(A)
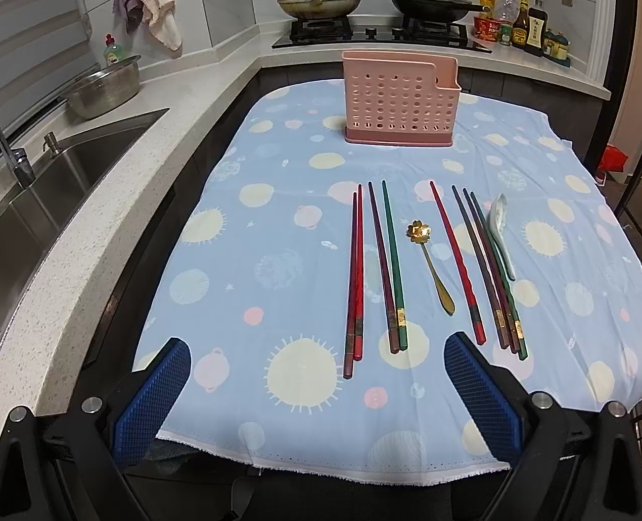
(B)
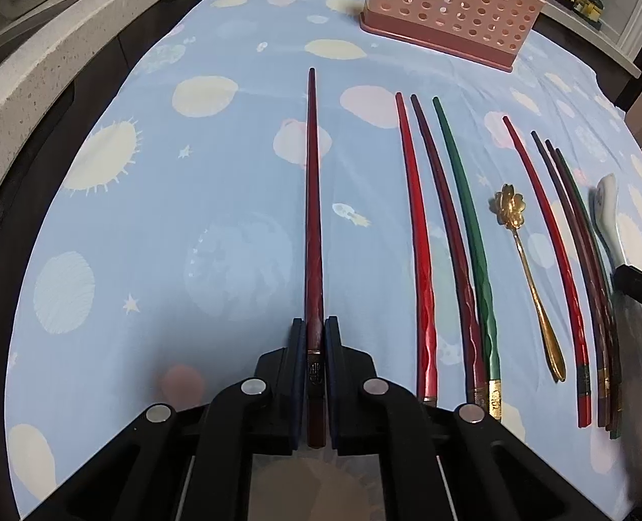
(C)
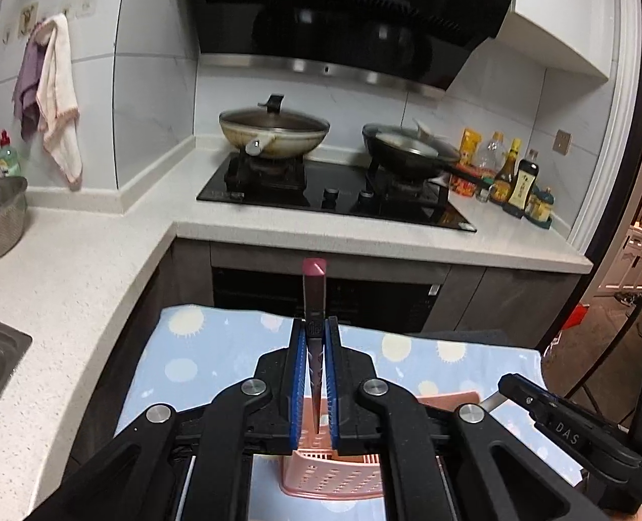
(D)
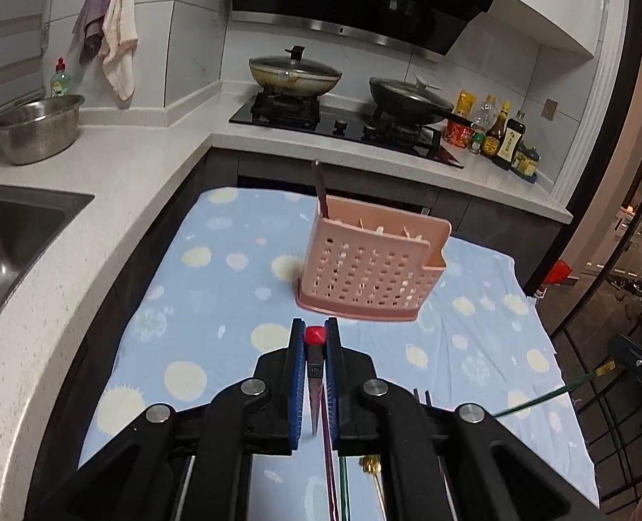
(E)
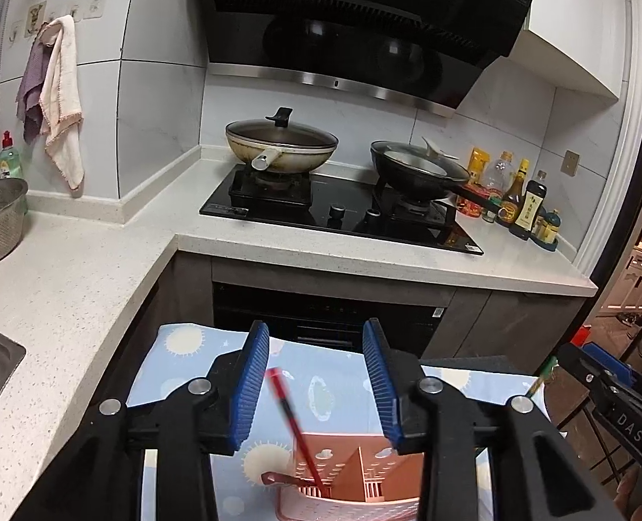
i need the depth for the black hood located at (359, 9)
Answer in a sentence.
As far as I can tell, the black hood located at (359, 9) is 24.7 in from the camera.

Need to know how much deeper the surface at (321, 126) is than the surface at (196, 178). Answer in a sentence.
The depth gap between the surface at (196, 178) and the farther surface at (321, 126) is 6.6 in.

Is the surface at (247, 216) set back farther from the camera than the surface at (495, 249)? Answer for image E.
No.

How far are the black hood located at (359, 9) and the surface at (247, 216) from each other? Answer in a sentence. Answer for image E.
The vector from the black hood located at (359, 9) to the surface at (247, 216) has a length of 25.2 in.

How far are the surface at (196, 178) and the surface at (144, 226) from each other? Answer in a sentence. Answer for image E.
A string stretched from the surface at (196, 178) to the surface at (144, 226) would measure 13.5 in.

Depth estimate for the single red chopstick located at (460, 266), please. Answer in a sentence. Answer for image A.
Measured from the camera, the single red chopstick located at (460, 266) is 12.3 in away.

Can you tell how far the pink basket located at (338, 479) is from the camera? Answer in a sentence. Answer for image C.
Seen from the camera, the pink basket located at (338, 479) lies at a depth of 9.3 in.

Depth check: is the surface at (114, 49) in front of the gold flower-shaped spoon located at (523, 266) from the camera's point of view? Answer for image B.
No.

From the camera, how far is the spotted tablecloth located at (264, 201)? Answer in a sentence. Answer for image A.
The spotted tablecloth located at (264, 201) has a depth from the camera of 15.9 in.

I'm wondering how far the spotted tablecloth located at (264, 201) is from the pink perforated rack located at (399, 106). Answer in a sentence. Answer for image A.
A string stretched from the pink perforated rack located at (399, 106) to the spotted tablecloth located at (264, 201) would measure 10.0 in.

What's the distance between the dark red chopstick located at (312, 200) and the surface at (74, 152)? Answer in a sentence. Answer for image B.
A string stretched from the dark red chopstick located at (312, 200) to the surface at (74, 152) would measure 8.2 in.

